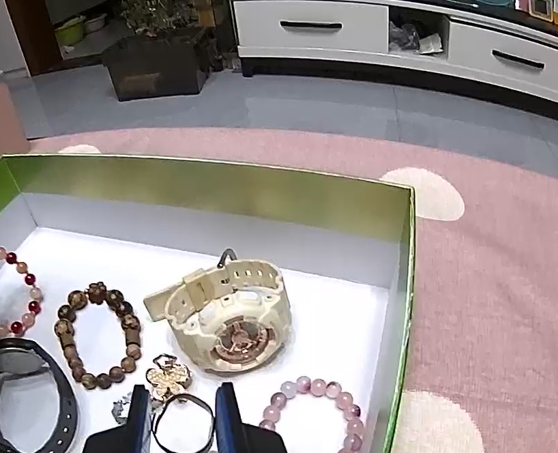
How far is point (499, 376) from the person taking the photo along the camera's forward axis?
0.200 meters

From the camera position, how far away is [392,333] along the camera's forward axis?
0.173m

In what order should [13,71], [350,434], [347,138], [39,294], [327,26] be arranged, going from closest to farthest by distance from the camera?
[350,434], [39,294], [347,138], [327,26], [13,71]

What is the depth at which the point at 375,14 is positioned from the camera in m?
1.432

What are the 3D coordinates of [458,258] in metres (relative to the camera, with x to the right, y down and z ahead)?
(0.123, 0.018, 0.267)

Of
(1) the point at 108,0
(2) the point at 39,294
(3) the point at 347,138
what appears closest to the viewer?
(2) the point at 39,294

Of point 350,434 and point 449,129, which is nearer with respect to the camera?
point 350,434

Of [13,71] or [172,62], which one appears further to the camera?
[13,71]

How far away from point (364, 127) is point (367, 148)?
1.051 meters

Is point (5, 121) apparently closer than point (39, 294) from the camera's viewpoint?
No

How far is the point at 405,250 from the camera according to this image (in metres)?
0.184

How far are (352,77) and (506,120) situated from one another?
0.651 metres

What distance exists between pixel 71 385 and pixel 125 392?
3.3 cm

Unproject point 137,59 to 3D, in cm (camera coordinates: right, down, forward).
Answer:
(-52.9, -68.9, 153.3)

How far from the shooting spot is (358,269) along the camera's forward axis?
24.0 cm

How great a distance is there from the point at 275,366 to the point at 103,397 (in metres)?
0.092

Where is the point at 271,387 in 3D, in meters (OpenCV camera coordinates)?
(-0.002, 0.079, 0.197)

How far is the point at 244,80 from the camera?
170.5 cm

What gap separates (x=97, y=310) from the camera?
0.235m

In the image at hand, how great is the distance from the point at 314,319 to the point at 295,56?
1.570 meters

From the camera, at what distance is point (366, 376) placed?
0.201 meters

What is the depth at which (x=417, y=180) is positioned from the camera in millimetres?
334

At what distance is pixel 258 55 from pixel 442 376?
1.642m
